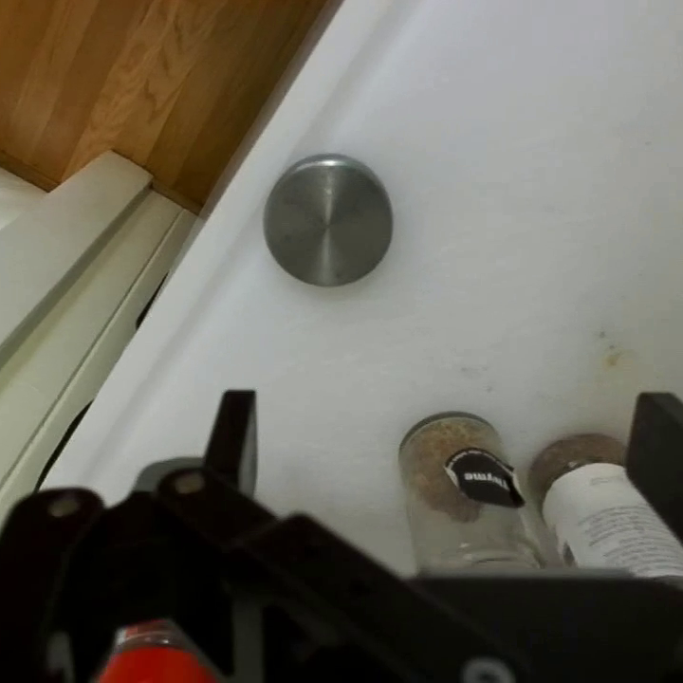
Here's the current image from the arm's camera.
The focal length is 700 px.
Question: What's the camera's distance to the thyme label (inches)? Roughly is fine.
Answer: About 9 inches

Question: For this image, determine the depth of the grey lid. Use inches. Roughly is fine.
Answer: About 9 inches

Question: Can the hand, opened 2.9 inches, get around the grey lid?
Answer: Yes

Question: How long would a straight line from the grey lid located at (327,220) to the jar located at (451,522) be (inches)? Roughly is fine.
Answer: About 4 inches

